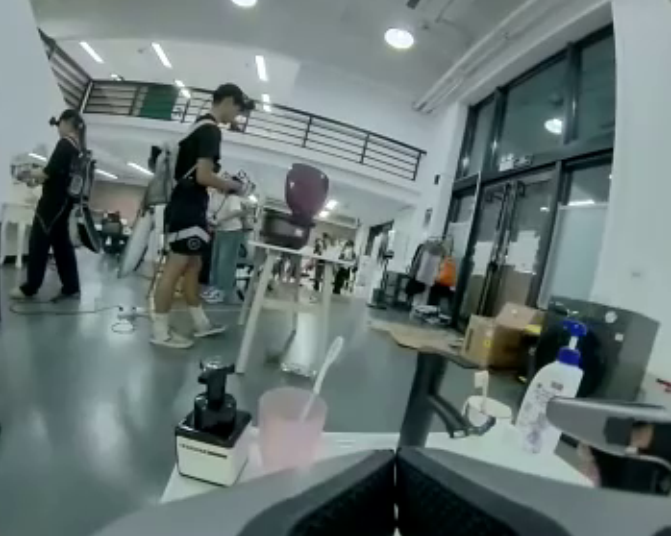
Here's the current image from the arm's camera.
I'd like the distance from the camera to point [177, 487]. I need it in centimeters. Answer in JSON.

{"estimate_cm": 25.3}

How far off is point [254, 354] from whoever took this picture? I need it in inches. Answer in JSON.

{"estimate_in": 76.2}

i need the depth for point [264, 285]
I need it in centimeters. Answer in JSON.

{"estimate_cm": 159.0}

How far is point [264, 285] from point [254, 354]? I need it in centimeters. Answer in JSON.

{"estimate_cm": 62.6}

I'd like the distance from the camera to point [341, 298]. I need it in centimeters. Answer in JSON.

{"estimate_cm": 582.1}

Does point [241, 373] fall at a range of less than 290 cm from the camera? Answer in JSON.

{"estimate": true}

